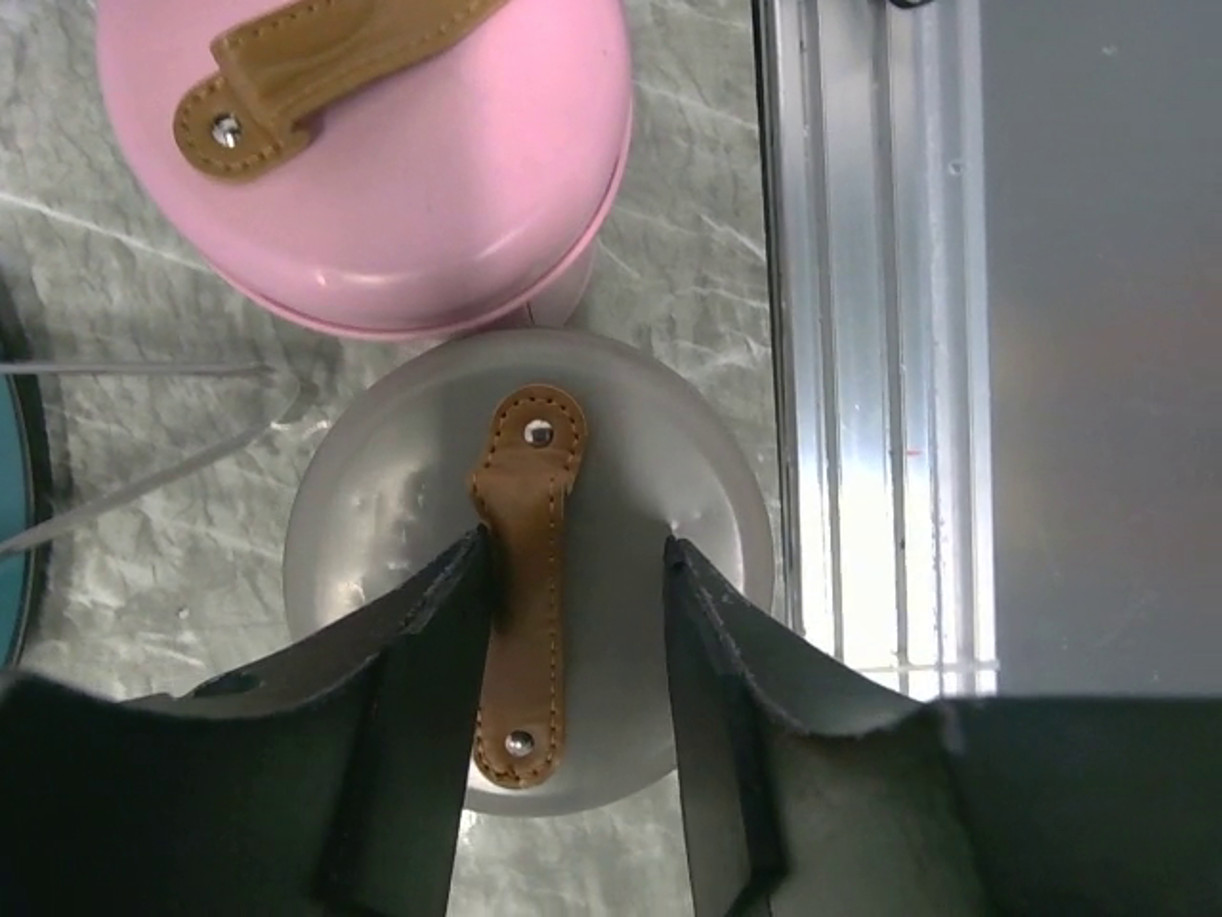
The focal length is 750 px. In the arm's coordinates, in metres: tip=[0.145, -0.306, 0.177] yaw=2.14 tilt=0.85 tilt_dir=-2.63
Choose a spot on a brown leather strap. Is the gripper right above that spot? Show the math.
Brown leather strap: at (524, 478)
Spot straight below the gripper: (578, 551)
Offset right in the picture: about -0.010 m
Offset up in the picture: about 0.014 m
Picture right, in the arm's axes = (cos(yaw), sin(yaw)) = (cos(2.14), sin(2.14)) = (-0.539, 0.842)
Picture up, in the arm's axes = (-sin(yaw), cos(yaw)) = (-0.842, -0.539)
Move = offset right * picture right + offset up * picture up = -0.010 * (-0.539, 0.842) + 0.014 * (-0.842, -0.539) = (-0.006, -0.016) m
Goal = tip + move = (0.145, -0.306) + (-0.006, -0.016) = (0.139, -0.322) m
Length of the move = sqrt((-0.006)^2 + (-0.016)^2) = 0.017 m
Lined up (within 0.02 m)? 0.017 < 0.02, so yes
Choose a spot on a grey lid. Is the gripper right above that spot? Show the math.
Grey lid: at (384, 505)
Spot straight below the gripper: (578, 551)
Offset right in the picture: about -0.039 m
Offset up in the picture: about 0.007 m
Picture right, in the arm's axes = (cos(yaw), sin(yaw)) = (cos(2.14), sin(2.14)) = (-0.539, 0.842)
Picture up, in the arm's axes = (-sin(yaw), cos(yaw)) = (-0.842, -0.539)
Move = offset right * picture right + offset up * picture up = -0.039 * (-0.539, 0.842) + 0.007 * (-0.842, -0.539) = (0.015, -0.037) m
Goal = tip + move = (0.145, -0.306) + (0.015, -0.037) = (0.160, -0.343) m
Length of the move = sqrt(0.015^2 + (-0.037)^2) = 0.040 m
Lined up (within 0.02 m)? 0.040 >= 0.02, so no
